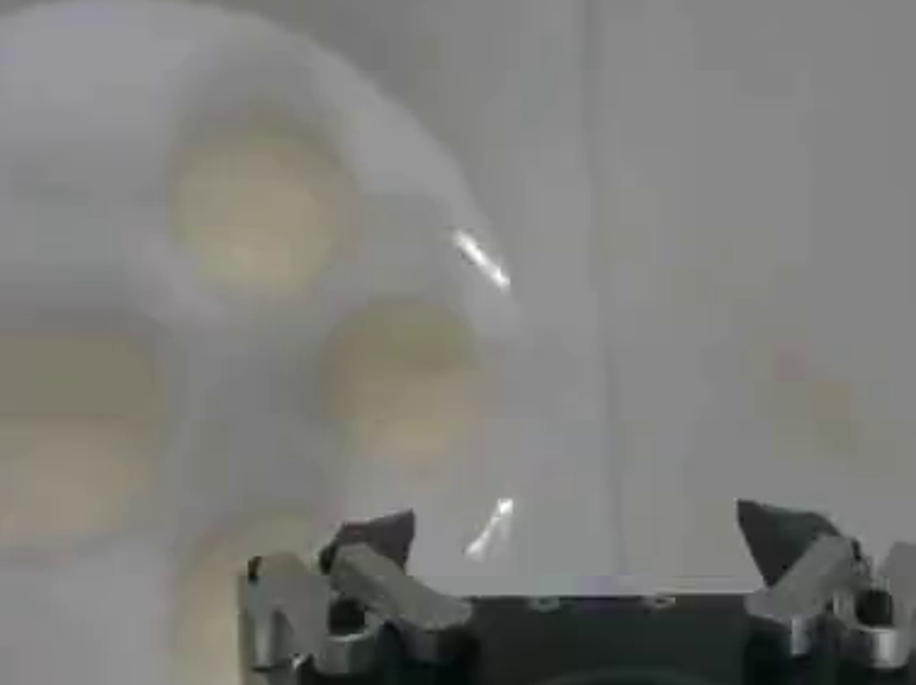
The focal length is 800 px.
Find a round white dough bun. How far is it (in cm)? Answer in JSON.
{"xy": [266, 190], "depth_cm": 35.4}
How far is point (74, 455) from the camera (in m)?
0.289
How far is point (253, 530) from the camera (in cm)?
33.3
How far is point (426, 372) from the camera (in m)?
0.408
